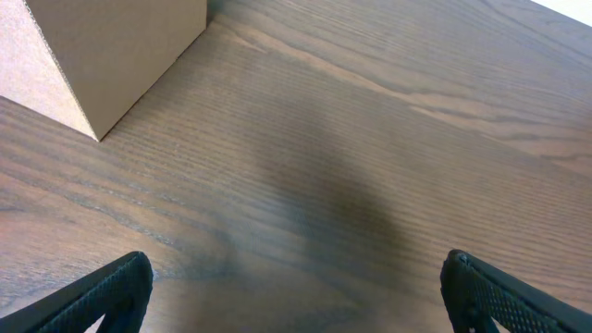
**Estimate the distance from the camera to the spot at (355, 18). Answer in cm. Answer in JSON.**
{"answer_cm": 32.2}

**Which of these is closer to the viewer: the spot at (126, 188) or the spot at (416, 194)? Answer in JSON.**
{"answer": "spot at (126, 188)"}

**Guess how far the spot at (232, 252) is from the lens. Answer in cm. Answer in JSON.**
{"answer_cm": 17.4}

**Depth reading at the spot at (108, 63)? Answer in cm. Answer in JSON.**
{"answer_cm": 15.9}

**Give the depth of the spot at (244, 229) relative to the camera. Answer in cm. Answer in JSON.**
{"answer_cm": 18.1}

